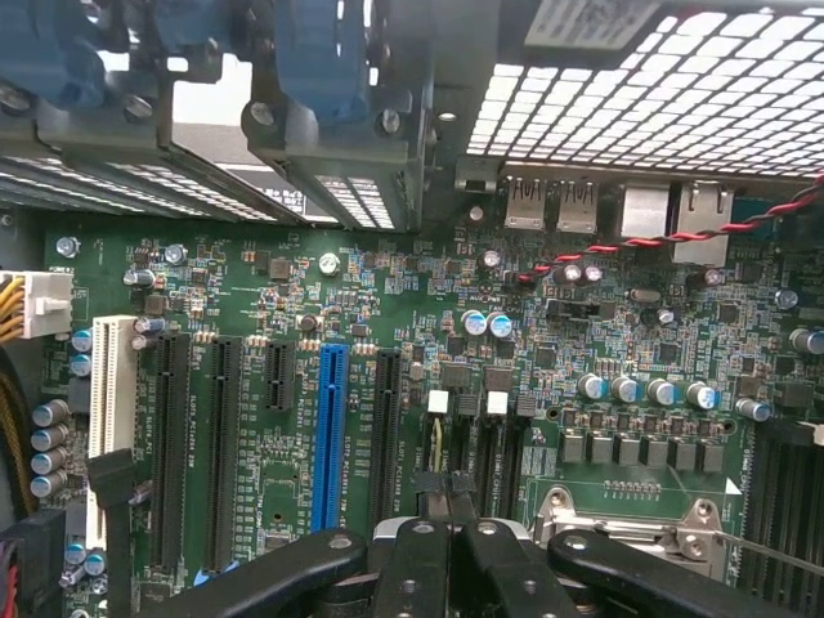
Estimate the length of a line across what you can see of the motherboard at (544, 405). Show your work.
True span ≈ 27.8 cm
Edge pixels: (71, 413), (811, 402)
Apparent span = √((811 − 71)² + (413 − 402)²) = 740 px
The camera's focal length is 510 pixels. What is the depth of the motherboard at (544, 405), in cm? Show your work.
Depth = focal length × true span / apparent span = 510 × 27.8 / 740 = 19.2 cm
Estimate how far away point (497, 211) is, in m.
0.182
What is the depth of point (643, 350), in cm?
19.0
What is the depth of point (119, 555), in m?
0.184
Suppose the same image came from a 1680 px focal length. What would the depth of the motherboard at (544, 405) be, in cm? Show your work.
Depth = focal length × true span / apparent span = 1680 × 27.8 / 740 = 63.1 cm
